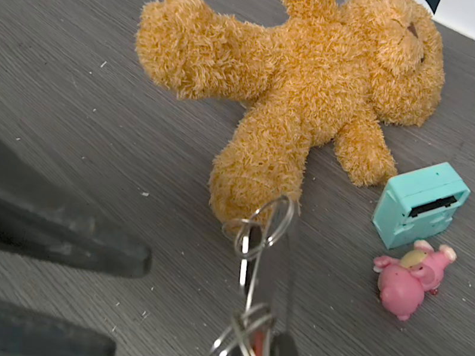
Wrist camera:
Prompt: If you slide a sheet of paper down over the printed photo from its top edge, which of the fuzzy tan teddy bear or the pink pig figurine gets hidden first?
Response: the fuzzy tan teddy bear

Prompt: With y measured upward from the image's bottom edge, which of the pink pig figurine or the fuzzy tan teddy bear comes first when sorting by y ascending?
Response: the pink pig figurine

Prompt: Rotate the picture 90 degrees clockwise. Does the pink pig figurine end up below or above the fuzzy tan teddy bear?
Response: below

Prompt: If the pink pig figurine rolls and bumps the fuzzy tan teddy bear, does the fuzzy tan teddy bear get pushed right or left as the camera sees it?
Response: left

